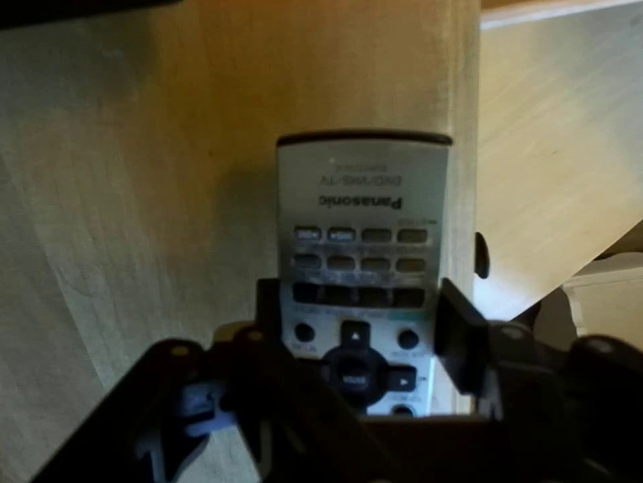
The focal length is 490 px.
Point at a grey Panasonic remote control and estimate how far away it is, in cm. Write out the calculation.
Position in the image: (360, 178)
Opposite edges: (279, 272), (439, 274)
Size in pixels = sqrt((439 - 279)^2 + (274 - 272)^2) = 160 px
Actual size: about 4.8 cm
Distance = focal length * actual size / size in pixels = 490 * 4.8 / 160 = 14.7 cm
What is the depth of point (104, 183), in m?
0.206
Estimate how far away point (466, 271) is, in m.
0.229
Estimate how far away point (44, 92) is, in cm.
18.8
